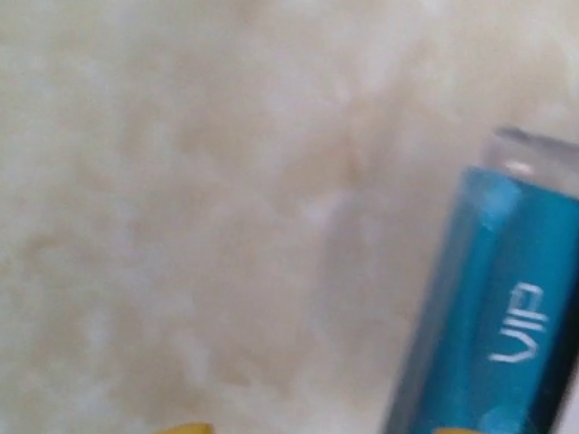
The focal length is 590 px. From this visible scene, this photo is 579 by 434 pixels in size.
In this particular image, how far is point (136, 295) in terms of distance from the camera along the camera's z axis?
26.7 cm

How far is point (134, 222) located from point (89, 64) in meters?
0.08

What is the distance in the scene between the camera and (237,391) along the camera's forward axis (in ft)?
0.79

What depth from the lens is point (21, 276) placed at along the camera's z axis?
11.89 inches

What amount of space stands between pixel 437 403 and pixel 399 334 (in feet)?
0.24

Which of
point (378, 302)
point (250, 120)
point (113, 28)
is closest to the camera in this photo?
point (378, 302)

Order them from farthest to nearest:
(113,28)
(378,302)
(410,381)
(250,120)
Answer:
(113,28)
(250,120)
(378,302)
(410,381)

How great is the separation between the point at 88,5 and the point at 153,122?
0.07m

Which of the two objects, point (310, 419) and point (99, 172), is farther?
point (99, 172)

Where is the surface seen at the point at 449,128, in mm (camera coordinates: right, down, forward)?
(56, -31, 204)

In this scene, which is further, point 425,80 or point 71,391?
point 71,391

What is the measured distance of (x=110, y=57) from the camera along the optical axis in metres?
0.28

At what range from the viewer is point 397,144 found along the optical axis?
21.2 centimetres

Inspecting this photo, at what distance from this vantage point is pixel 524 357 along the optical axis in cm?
14.2

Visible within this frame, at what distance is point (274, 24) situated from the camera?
23.7 centimetres

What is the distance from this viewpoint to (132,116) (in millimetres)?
270

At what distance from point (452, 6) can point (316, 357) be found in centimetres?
13.9

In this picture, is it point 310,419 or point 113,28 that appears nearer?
point 310,419

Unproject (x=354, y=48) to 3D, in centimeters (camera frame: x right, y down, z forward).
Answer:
(2.5, -6.3, 22.1)

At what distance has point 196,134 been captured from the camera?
0.25 m

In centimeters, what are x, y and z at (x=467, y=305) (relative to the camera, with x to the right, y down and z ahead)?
(4.2, 2.1, 13.5)

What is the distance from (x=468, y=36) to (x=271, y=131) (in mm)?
82

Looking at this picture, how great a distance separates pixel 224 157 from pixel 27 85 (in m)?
0.12
